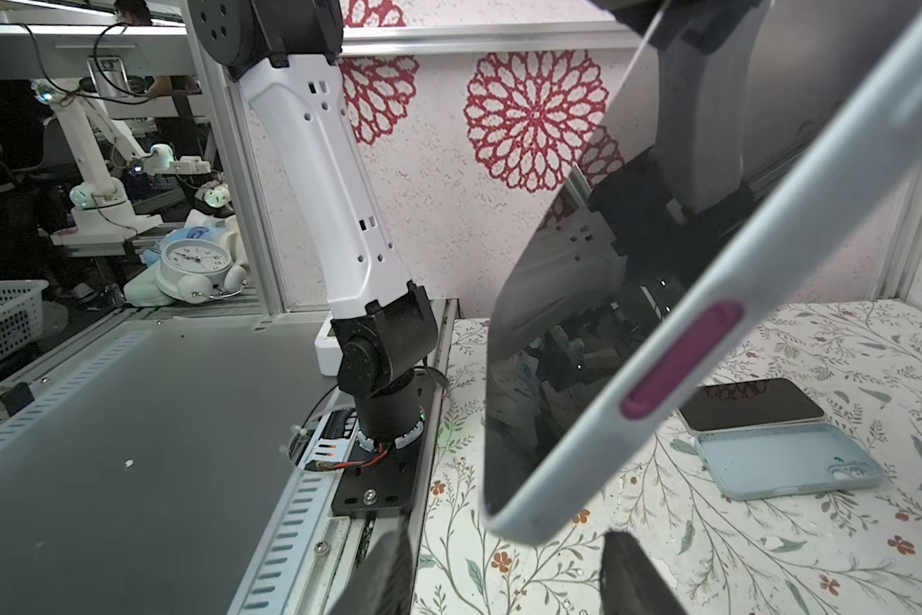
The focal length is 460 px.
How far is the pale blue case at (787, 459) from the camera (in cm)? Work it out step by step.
True size ~ 15.5 cm
Edges: (709, 467), (865, 452)
Size in pixels = sqrt((865 - 709)**2 + (467 - 452)**2) = 157 px
Distance = focal length * true size / size in pixels = 460 * 15.5 / 157 = 45.4 cm
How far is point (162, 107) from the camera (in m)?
0.724
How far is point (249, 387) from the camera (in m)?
0.571
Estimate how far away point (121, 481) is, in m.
0.442
